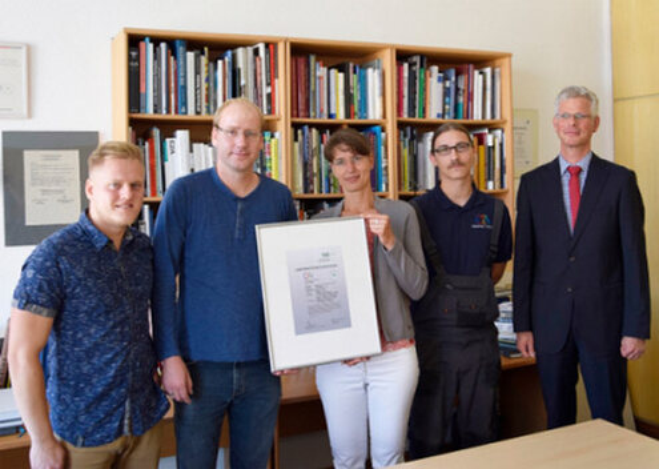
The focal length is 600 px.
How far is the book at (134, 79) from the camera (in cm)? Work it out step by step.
Edges: (133, 46), (134, 113)
Real span ≈ 32.2 cm
Span in pixels = sqrt((134 - 133)^2 + (113 - 46)^2) = 67 px
Depth = focal length * real span / span in pixels = 600 * 32.2 / 67 = 288.4 cm
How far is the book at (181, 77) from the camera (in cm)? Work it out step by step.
Edges: (180, 39), (181, 114)
Real span ≈ 37.0 cm
Span in pixels = sqrt((181 - 180)^2 + (114 - 39)^2) = 75 px
Depth = focal length * real span / span in pixels = 600 * 37.0 / 75 = 296.0 cm
